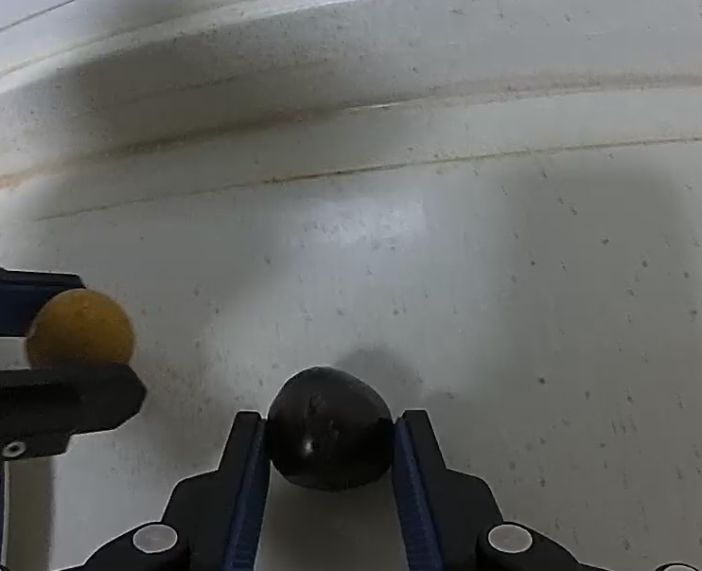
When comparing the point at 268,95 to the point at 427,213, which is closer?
the point at 427,213

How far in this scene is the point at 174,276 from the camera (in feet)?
0.56

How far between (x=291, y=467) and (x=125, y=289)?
93 mm

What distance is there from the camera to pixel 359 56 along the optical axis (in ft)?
0.58

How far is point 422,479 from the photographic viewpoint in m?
0.10

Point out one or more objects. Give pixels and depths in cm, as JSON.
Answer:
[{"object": "dark fruit", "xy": [329, 426], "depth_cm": 10.8}, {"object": "desk", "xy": [701, 331], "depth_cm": 12.7}]

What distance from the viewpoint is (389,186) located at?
173 millimetres

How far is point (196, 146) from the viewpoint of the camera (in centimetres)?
20.3

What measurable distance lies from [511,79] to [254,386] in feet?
0.41

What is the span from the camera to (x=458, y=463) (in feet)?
0.41

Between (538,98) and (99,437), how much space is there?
17.1 cm

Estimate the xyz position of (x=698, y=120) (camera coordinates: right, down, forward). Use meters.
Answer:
(0.115, -0.053, 0.163)

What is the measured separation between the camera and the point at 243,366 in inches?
5.88

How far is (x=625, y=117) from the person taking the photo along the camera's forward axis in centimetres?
16.9

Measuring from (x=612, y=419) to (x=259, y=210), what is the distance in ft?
0.39

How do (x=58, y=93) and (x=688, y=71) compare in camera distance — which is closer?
(x=688, y=71)

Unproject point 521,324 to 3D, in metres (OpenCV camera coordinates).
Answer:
(0.042, 0.010, 0.140)

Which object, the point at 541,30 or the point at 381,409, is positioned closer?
the point at 381,409
